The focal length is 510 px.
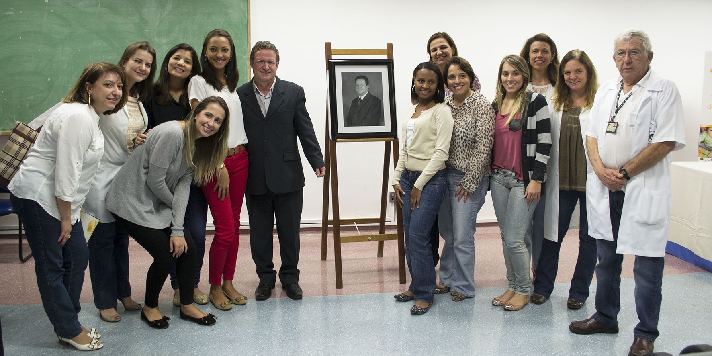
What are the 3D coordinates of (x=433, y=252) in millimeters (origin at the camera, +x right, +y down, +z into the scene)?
(527, 508, 3447)

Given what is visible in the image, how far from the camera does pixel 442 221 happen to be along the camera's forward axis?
3.12 meters

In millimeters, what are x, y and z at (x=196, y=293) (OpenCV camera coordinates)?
(-955, 695, 3035)

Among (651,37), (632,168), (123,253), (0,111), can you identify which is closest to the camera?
(632,168)

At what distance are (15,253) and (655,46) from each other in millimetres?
6092

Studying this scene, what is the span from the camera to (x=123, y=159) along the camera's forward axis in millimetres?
2650

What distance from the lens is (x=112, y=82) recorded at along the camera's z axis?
235 centimetres

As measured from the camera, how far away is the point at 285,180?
3.01 m

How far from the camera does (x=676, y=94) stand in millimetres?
2227

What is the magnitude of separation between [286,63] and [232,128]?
6.10 feet

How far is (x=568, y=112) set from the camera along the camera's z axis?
2.86 meters

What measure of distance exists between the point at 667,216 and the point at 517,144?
0.80 m

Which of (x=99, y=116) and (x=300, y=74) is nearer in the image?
(x=99, y=116)

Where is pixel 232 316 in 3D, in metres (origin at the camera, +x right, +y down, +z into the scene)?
(-0.69, 0.78, 2.84)

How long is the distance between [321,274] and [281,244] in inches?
21.5

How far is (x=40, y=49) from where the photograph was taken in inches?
167

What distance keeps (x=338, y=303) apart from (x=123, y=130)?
5.05 ft

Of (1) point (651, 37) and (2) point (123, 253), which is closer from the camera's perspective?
(2) point (123, 253)

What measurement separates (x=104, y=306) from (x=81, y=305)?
13.0 inches

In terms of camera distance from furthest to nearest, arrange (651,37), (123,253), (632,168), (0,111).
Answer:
(651,37), (0,111), (123,253), (632,168)

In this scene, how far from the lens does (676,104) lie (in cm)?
222

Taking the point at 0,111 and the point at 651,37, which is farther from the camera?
the point at 651,37

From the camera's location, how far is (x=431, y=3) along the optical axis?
15.5 feet
